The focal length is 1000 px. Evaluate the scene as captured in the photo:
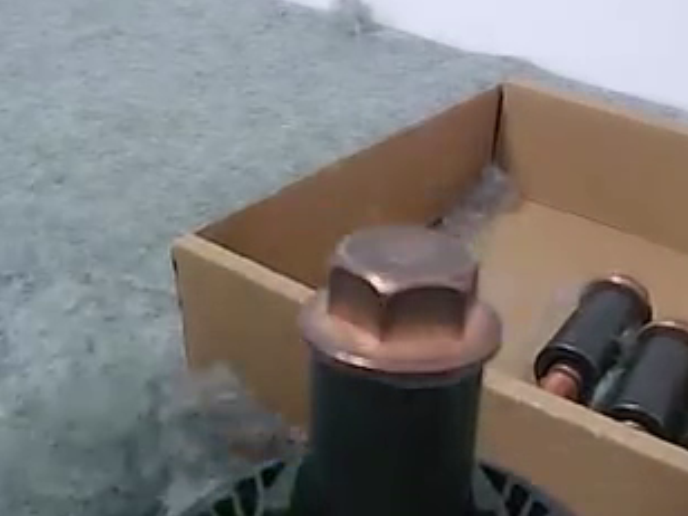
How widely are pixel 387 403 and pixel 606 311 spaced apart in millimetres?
169

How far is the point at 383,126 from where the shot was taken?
1.340 ft

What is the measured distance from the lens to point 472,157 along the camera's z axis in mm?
329

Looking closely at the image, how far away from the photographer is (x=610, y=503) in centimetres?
17.9

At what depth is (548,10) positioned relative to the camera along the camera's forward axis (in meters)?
0.47

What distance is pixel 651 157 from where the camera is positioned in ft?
1.01

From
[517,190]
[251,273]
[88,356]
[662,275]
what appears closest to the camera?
[251,273]

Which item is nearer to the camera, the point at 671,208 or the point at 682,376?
the point at 682,376

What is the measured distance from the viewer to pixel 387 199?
29.9cm

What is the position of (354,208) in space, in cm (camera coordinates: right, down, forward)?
(0.3, -1.4, 28.7)

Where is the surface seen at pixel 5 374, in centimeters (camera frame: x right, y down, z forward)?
(-8.2, 2.9, 25.7)

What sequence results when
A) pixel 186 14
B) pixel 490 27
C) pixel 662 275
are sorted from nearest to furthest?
1. pixel 662 275
2. pixel 490 27
3. pixel 186 14

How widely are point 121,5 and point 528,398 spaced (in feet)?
1.44

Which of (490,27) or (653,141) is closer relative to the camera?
(653,141)

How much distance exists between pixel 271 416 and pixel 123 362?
0.05 m

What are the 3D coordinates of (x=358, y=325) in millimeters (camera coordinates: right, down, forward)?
(1, 6, 95)

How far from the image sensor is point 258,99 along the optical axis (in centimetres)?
43.8

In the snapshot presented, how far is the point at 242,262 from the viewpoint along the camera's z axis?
0.23 m

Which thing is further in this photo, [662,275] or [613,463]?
[662,275]

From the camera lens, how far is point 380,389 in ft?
0.31

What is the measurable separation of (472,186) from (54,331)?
5.50 inches

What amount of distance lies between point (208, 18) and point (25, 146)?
18.2 centimetres
